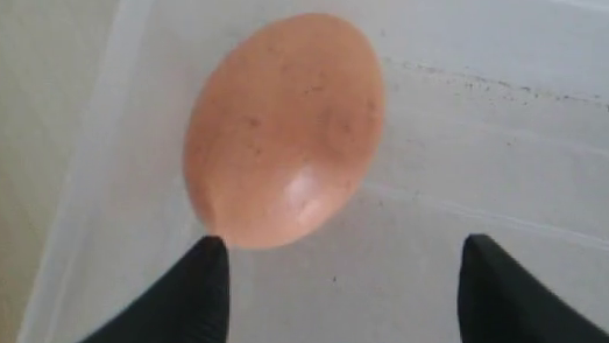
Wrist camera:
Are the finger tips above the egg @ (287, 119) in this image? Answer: no
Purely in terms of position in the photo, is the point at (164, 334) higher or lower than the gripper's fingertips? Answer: lower
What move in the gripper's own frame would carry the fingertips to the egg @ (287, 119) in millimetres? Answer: left: 13 millimetres, then up: 30 millimetres, then forward: 11 millimetres
